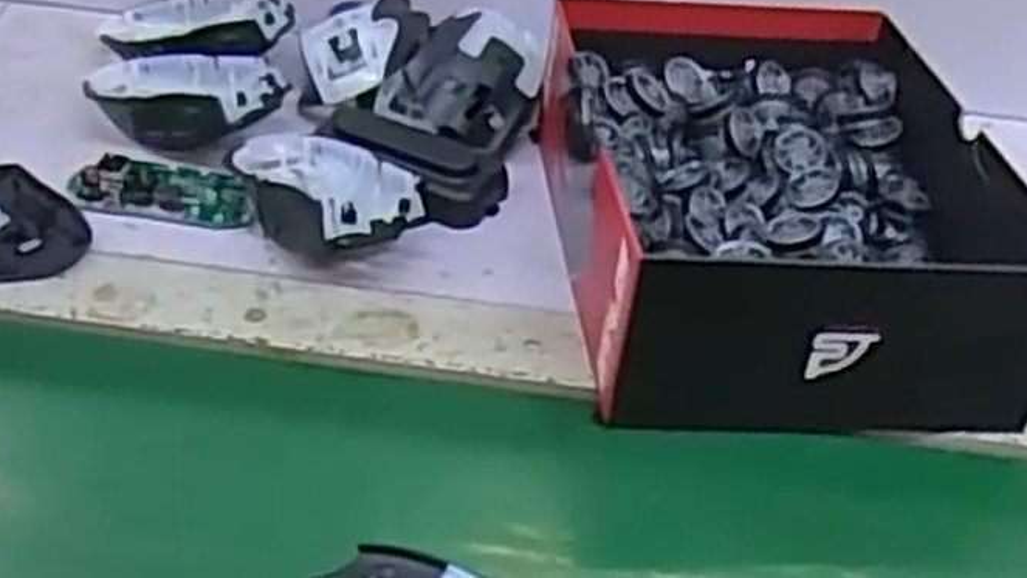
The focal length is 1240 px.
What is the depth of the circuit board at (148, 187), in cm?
64.0
